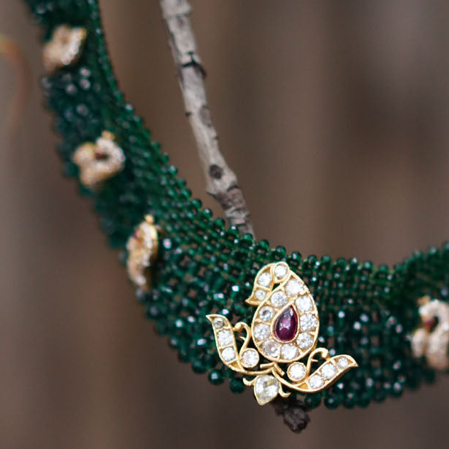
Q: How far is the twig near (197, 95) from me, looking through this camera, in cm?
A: 25.4 cm.
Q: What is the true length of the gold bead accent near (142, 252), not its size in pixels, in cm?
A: 1.6 cm.
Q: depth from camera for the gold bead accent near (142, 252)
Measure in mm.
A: 269 mm.
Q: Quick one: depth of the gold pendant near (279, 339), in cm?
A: 24.6 cm.
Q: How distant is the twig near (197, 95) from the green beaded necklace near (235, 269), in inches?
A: 1.4 in.
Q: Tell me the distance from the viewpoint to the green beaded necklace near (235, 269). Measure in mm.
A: 257 mm.
